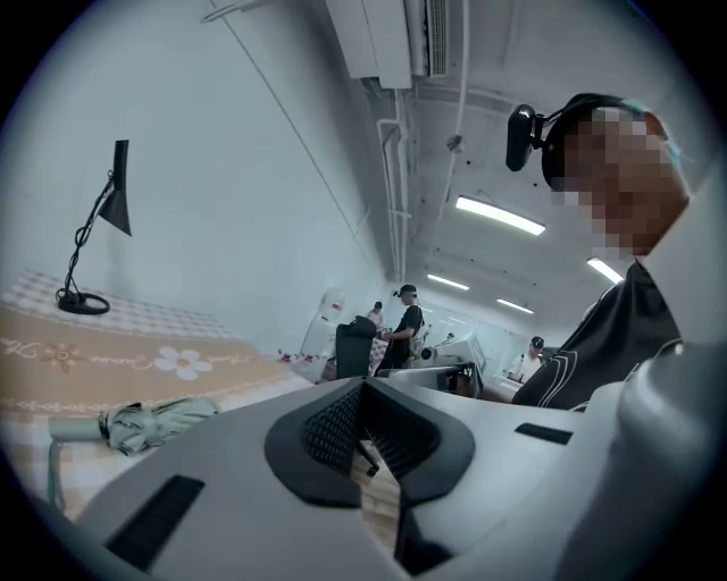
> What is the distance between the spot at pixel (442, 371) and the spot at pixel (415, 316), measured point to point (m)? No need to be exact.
1.66
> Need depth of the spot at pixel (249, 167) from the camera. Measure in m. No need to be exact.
0.81
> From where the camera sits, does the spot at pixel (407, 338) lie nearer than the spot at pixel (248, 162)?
No
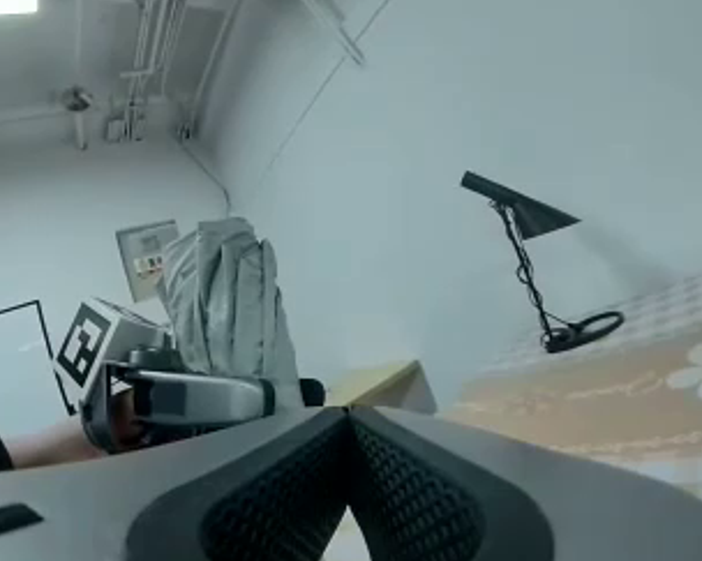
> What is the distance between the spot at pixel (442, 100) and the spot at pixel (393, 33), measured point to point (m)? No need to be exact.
0.38
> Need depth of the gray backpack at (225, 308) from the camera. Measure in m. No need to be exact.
0.23
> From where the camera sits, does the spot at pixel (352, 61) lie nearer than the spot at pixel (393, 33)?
No
